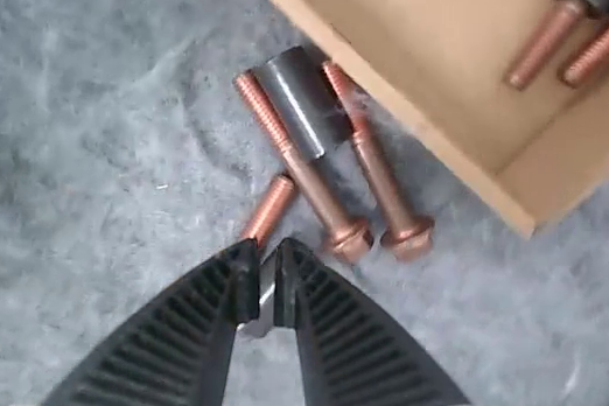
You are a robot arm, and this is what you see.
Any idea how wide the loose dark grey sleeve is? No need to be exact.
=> 20 mm.
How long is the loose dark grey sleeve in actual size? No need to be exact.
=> 36 mm.
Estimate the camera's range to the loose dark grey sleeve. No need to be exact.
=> 172 mm.
